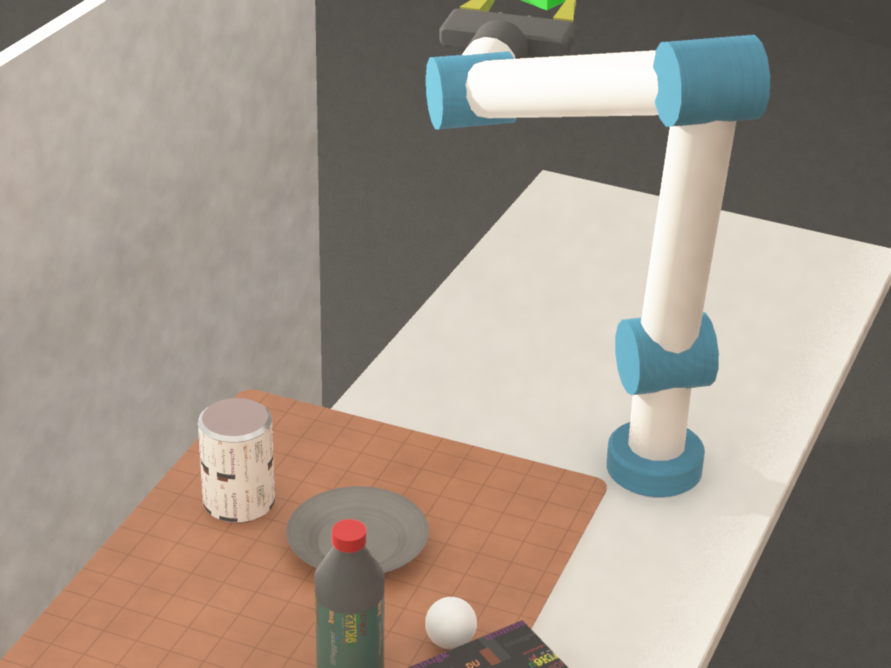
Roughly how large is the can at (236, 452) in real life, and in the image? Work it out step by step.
Actual span ≈ 12.7 cm
Opposite edges: (234, 398), (239, 522)
Span in pixels = √((239 - 234)² + (522 - 398)²) = 124 px
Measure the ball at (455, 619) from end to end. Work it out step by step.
Actual span ≈ 4.6 cm
Opposite edges: (427, 632), (473, 612)
Span in pixels = √((473 - 427)² + (632 - 612)²) = 50 px
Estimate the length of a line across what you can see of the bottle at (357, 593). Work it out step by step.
Actual span ≈ 6.0 cm
Opposite edges: (315, 593), (384, 593)
Span in pixels = 384 - 315 = 69 px
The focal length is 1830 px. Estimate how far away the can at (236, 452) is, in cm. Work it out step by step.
Distance = focal length × actual span / span in pixels = 1830 × 12.7 / 124 = 187.4 cm
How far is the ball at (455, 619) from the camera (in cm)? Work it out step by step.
Distance = focal length × actual span / span in pixels = 1830 × 4.6 / 50 = 168.4 cm
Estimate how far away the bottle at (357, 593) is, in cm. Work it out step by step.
Distance = focal length × actual span / span in pixels = 1830 × 6.0 / 69 = 159.1 cm
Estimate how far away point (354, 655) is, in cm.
163.7
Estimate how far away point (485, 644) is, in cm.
167.6
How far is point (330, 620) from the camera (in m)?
1.620
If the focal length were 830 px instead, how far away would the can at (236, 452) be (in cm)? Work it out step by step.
Distance = focal length × actual span / span in pixels = 830 × 12.7 / 124 = 85.0 cm
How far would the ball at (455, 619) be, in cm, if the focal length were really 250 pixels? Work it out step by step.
Distance = focal length × actual span / span in pixels = 250 × 4.6 / 50 = 23.0 cm
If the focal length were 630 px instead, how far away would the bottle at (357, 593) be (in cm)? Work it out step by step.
Distance = focal length × actual span / span in pixels = 630 × 6.0 / 69 = 54.8 cm
